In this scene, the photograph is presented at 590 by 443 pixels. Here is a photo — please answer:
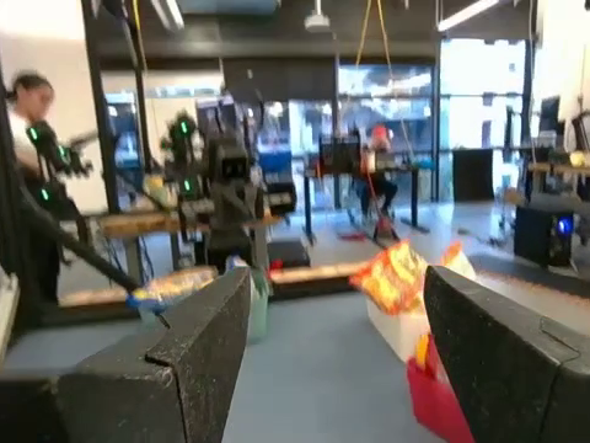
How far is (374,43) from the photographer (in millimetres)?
4366

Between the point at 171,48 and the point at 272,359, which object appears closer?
the point at 272,359

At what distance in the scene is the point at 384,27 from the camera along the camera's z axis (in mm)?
4362

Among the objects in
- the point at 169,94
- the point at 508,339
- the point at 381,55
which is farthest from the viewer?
the point at 381,55

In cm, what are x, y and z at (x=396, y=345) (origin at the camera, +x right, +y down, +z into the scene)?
(15.2, 18.5, 59.8)

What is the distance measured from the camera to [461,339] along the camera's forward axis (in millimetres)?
88

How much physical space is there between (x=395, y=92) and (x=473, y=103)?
3.086ft

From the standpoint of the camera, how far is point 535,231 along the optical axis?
3.381 metres

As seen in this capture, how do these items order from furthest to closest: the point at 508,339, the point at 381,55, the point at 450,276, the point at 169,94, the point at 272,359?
the point at 381,55, the point at 169,94, the point at 272,359, the point at 450,276, the point at 508,339

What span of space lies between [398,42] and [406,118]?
834mm

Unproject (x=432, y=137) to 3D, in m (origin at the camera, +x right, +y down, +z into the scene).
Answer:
(1.585, -0.974, 4.601)

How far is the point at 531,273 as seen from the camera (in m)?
3.233

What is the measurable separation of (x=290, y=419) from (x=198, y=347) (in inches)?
17.81

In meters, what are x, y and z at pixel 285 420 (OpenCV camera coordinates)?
(-0.010, 0.229, 0.466)

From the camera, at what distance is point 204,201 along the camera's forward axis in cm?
62.7

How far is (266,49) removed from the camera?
4.120m

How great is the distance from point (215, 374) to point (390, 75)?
4.806 metres

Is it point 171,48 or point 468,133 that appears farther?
point 468,133

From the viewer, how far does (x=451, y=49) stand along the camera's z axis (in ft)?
14.561

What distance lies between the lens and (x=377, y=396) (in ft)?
1.644

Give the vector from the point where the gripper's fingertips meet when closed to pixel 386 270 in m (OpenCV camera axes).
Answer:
(0.129, 0.058, 0.518)

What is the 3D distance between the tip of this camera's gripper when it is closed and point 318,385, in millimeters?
464

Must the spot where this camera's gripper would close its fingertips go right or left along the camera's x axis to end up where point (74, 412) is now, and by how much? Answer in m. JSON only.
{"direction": "left", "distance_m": 0.034}

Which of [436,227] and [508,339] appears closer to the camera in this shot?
[508,339]

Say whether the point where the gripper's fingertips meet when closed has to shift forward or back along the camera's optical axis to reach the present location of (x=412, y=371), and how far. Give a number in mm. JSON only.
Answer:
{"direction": "forward", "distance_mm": 337}

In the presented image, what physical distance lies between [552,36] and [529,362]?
5.138 m

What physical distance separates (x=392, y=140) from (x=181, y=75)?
2.346m
